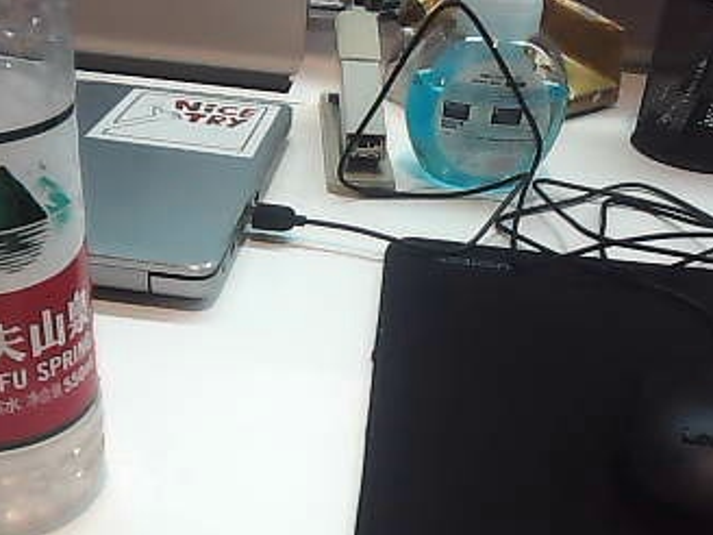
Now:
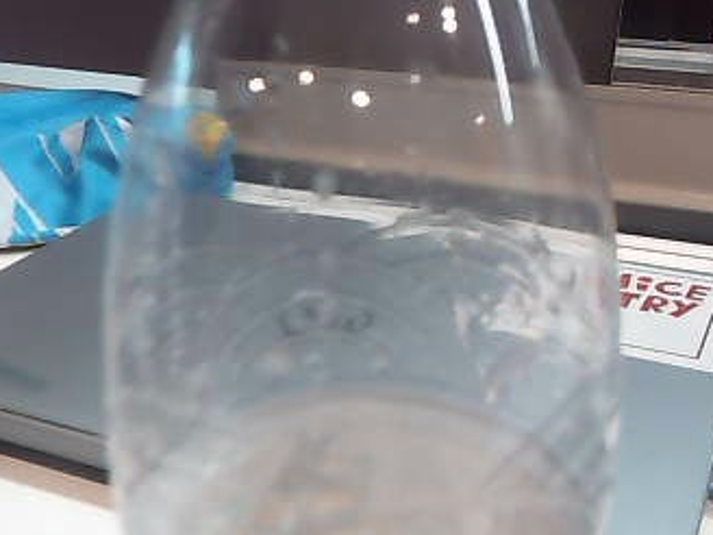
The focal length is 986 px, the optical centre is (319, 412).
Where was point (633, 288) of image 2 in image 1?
[202, 111]
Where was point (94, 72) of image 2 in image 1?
out of view
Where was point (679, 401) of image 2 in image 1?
[225, 173]
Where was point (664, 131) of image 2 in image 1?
[233, 6]
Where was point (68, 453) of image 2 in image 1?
out of view
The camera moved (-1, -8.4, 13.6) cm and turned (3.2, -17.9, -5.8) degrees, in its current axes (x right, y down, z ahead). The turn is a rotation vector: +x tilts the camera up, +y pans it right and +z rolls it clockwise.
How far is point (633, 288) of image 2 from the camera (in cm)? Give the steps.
Match in image 1: (202, 111)
Lens distortion: small
Without the rotation = (202, 111) rotated by (-3.2, 17.9, 5.8) degrees = (541, 172)
Parallax in y = 172 - 288 = -116 px
Pixels from centre = 172 - 412 = -240 px
Depth = (focal length × move down - pixels from centre × move ahead) / parallax = (986 × (-8.4) - (-240) × 13.6) / (-116) = (-8282.4 - (-3264)) / (-116) = -5018.4 / (-116) = 43.3 cm
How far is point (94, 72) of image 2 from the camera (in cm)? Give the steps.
Match in image 1: out of view, so can't triangulate
Estimated depth ≈ 79.0 cm
